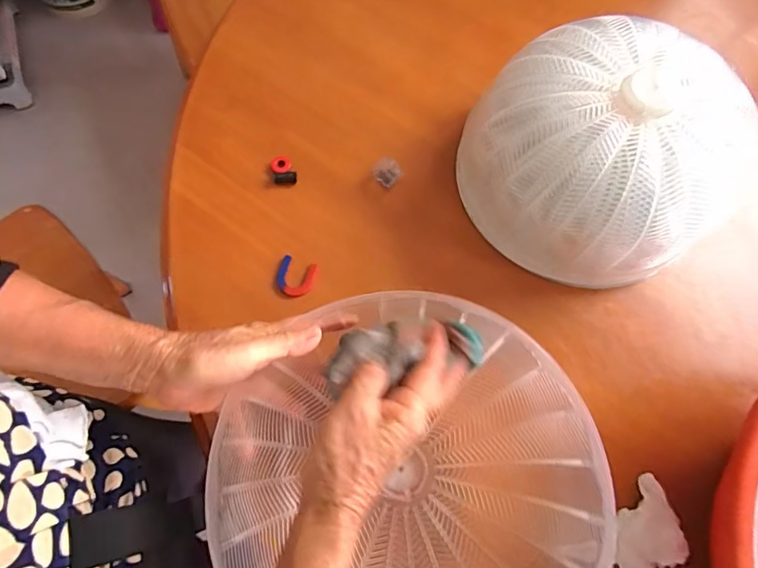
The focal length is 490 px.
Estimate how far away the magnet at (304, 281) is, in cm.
48.2
